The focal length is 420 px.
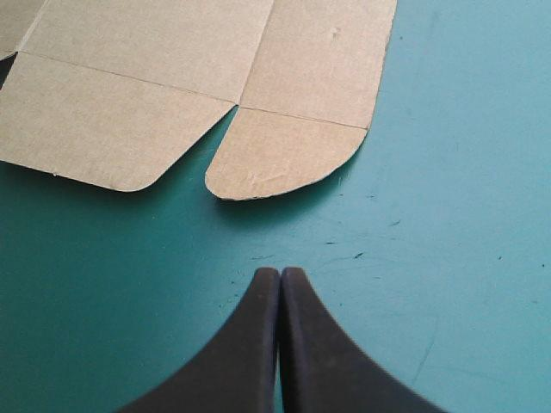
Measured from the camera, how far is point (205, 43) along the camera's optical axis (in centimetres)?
33.4

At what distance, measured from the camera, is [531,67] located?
12.09 inches

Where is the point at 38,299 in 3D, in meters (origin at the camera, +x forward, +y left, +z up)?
(0.256, 0.141, -0.068)

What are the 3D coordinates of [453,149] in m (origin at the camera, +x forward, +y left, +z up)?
(0.284, -0.119, 0.025)

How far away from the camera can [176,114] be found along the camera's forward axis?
30.4cm

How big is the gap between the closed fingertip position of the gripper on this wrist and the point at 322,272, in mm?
136

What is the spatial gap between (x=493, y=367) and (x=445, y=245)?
2.70 inches

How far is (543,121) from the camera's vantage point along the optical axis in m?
0.288

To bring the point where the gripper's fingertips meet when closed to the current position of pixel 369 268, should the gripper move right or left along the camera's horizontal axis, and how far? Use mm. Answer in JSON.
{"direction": "right", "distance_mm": 55}

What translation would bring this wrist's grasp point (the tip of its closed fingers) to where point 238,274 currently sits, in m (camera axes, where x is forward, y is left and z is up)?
(0.134, 0.023, -0.021)

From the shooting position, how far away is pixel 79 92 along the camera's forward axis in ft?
1.035

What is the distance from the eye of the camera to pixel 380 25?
0.333 metres

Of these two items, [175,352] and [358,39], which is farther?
[358,39]

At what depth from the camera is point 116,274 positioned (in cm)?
26.1

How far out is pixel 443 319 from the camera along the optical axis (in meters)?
0.239

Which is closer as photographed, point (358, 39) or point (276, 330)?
point (276, 330)

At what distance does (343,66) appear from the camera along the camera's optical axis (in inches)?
12.51

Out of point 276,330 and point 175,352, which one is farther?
point 175,352

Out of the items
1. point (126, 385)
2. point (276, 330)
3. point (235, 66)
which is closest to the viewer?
point (276, 330)

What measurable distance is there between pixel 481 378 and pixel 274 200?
0.151 meters

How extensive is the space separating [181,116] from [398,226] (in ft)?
0.544

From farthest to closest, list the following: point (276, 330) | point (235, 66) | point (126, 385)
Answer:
point (235, 66), point (126, 385), point (276, 330)

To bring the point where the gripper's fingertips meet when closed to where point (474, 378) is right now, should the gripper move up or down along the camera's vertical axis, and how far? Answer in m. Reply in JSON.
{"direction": "down", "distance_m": 0.069}

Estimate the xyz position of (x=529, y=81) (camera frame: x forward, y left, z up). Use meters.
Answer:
(0.302, -0.179, 0.074)

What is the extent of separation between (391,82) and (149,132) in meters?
0.177

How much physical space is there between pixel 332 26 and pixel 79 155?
212 millimetres

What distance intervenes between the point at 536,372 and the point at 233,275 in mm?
171
